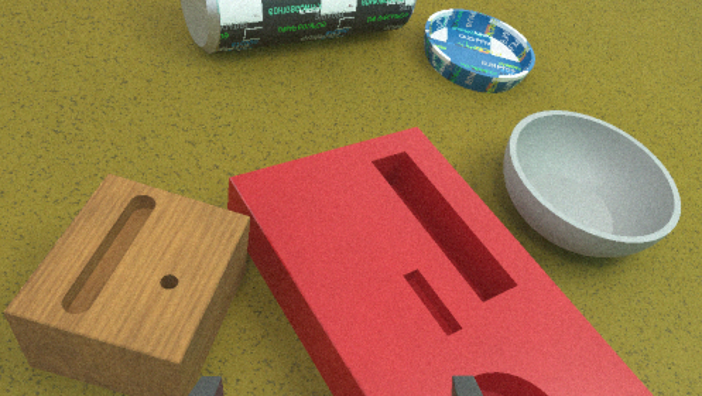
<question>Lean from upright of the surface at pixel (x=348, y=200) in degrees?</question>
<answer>90</answer>
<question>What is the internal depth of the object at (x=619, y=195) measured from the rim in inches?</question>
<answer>1</answer>
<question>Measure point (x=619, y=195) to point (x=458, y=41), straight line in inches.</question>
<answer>6</answer>
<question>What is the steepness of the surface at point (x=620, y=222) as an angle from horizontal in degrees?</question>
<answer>39</answer>
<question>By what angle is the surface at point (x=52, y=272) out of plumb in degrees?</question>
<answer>90</answer>
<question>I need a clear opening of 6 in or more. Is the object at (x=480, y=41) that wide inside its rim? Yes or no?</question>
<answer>no</answer>
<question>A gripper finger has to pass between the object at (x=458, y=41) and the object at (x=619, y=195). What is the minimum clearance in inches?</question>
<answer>2</answer>
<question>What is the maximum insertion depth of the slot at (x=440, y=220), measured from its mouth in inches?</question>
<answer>1</answer>
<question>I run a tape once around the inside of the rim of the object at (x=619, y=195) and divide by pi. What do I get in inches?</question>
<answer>3</answer>
